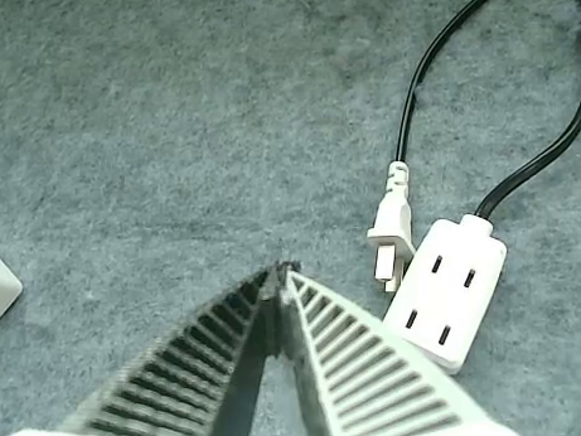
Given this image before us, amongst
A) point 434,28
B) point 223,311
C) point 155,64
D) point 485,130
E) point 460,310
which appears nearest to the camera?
point 223,311

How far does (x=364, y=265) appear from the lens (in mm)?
228

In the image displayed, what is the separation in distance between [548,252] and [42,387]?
0.214m

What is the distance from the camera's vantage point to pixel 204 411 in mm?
87

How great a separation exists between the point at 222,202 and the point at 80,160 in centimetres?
8.4

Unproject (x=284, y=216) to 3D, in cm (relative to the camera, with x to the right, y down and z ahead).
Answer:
(-0.3, -0.1, 24.5)

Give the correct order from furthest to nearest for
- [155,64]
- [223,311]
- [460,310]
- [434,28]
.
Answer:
[155,64], [434,28], [460,310], [223,311]

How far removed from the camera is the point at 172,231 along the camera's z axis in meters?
0.258

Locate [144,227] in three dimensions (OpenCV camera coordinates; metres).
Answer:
(-0.067, 0.004, 0.262)

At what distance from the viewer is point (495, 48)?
0.805ft

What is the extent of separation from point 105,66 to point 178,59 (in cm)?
4.3

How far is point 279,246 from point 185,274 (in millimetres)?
43

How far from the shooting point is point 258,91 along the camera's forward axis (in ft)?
0.891

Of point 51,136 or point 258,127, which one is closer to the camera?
point 258,127

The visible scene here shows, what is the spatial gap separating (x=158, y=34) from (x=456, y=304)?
21.0 centimetres

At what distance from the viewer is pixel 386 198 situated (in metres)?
0.221

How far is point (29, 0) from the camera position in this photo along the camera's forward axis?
33.9 centimetres

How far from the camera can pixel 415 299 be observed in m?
0.198

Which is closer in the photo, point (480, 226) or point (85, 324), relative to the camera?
point (480, 226)

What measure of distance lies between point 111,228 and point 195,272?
0.051 metres

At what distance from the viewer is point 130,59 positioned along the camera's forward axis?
0.301 meters

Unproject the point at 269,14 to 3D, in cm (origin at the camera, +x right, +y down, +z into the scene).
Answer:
(-1.1, -10.4, 28.6)

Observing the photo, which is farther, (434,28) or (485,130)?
(434,28)
